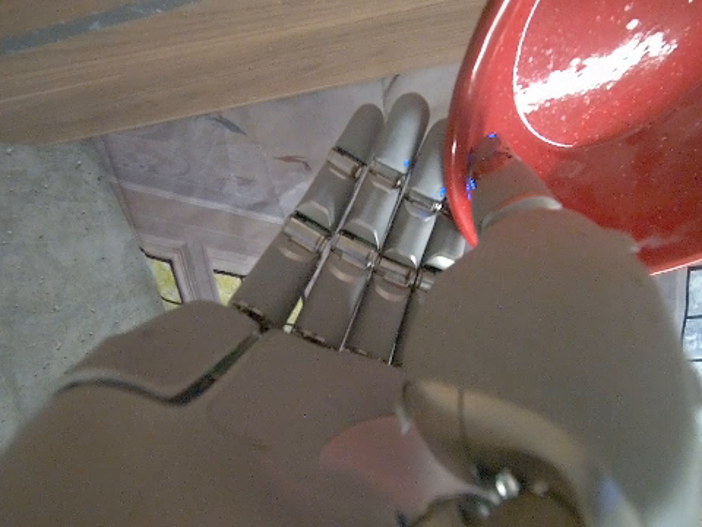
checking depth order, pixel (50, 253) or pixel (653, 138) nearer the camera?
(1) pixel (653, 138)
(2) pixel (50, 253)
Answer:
1
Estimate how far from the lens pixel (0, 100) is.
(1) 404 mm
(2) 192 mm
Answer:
1
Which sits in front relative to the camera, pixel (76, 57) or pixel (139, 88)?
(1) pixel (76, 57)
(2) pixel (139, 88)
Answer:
1
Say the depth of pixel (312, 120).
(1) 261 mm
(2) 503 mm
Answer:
2
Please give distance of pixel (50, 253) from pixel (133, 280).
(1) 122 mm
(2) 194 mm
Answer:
1
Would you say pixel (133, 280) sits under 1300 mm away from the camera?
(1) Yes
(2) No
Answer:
1
